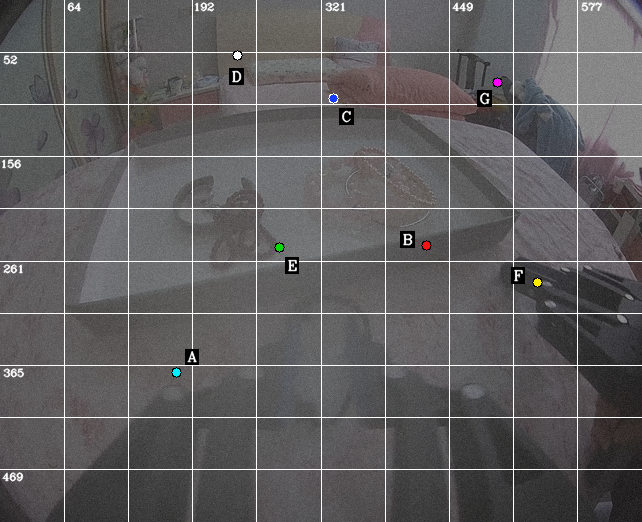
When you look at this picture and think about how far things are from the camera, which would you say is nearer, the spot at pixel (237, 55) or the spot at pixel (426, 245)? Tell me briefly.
The spot at pixel (426, 245) is closest.
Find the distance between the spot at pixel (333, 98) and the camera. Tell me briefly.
Roughly 121.9 centimeters from the viewpoint.
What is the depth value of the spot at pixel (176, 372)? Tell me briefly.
It's about 11.0 centimeters away.
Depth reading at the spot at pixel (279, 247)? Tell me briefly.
Maybe 16.5 centimeters.
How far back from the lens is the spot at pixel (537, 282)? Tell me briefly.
Its depth is about 12.8 centimeters.
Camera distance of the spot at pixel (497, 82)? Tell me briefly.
It's about 167.3 centimeters away.
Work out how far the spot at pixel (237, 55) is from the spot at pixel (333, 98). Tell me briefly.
roughly 96.4 centimeters
